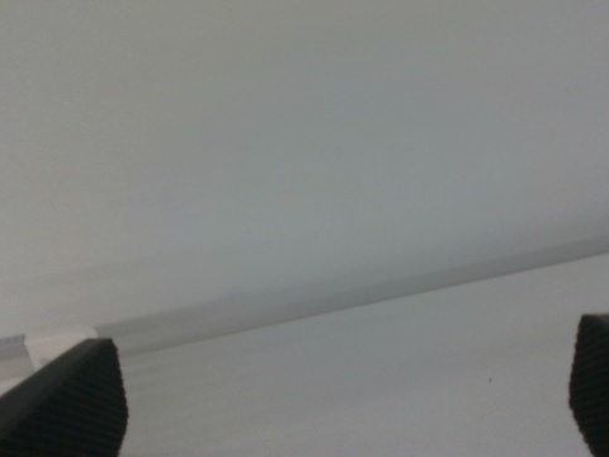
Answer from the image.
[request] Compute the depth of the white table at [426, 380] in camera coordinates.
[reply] Approximately 22.9 inches.
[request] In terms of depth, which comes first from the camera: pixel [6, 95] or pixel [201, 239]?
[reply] Pixel [6, 95].
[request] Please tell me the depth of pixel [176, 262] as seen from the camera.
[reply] Approximately 25.3 inches.
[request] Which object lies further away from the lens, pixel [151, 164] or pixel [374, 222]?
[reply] Pixel [374, 222].
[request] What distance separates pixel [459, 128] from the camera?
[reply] Approximately 24.5 inches.
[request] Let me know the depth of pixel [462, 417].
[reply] Approximately 21.3 inches.
